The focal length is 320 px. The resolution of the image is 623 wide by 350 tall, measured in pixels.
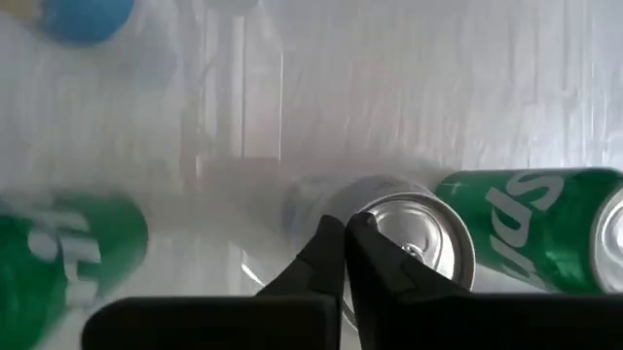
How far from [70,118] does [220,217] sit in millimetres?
111

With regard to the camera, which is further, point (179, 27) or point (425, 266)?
point (179, 27)

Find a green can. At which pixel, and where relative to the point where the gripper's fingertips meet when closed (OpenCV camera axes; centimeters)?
(526, 227), offset (9.0, 0.7, 4.2)

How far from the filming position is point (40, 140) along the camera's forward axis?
0.192 meters

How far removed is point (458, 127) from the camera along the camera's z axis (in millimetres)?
248

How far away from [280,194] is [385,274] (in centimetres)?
16.2

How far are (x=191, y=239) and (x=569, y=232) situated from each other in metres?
0.208

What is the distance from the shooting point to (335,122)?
0.750ft

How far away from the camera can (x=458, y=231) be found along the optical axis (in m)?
0.123

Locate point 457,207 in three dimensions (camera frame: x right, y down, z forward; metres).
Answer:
(0.090, 0.021, 0.203)

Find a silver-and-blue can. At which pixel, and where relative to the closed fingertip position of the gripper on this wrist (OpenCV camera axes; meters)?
[414,243], offset (0.026, 0.007, 0.008)

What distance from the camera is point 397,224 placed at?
116 millimetres

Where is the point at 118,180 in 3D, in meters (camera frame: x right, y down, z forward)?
(-0.128, 0.003, 0.201)

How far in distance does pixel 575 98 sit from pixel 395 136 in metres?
0.171

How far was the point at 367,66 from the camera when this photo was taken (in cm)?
23.2

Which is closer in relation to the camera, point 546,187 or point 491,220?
point 546,187

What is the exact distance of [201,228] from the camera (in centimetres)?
21.2

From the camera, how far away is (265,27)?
0.711 ft
